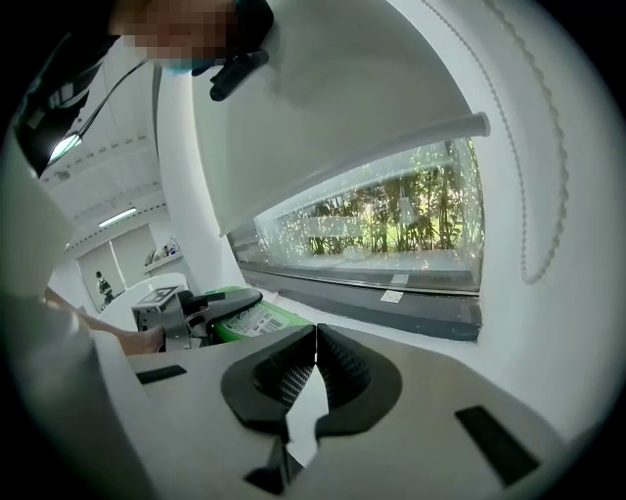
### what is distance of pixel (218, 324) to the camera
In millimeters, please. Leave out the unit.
174

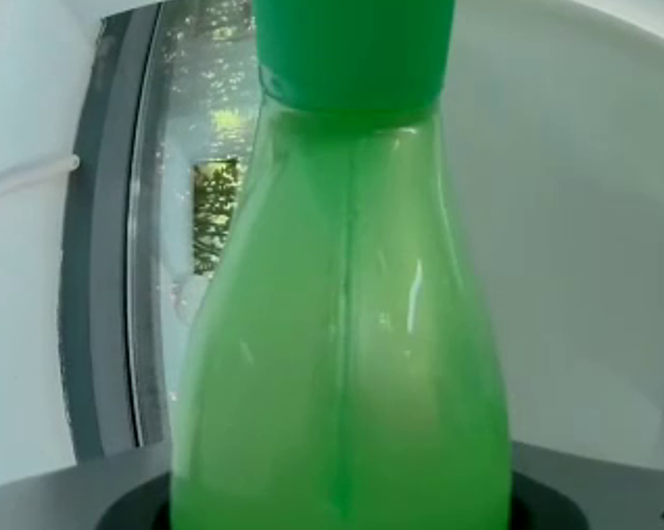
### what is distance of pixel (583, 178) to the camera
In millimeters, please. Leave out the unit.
255

